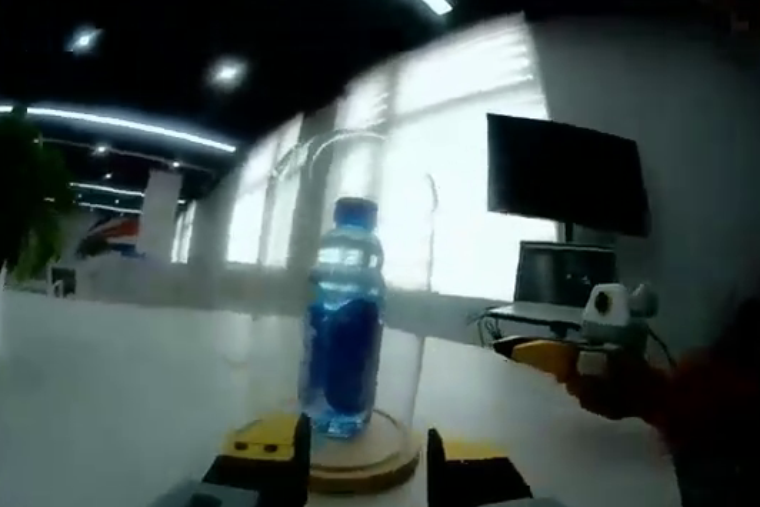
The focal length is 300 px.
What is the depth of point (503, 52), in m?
1.302
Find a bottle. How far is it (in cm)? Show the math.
Location: (343, 336)
Edges: (306, 316), (383, 324)
Size in the image = √((383 − 306)² + (324 − 316)²) = 77 px
Physical size ≈ 6.5 cm
Depth = focal length × physical size / size in the image = 300 × 6.5 / 77 = 25.3 cm
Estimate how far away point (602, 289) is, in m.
0.286
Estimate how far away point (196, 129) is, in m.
2.992
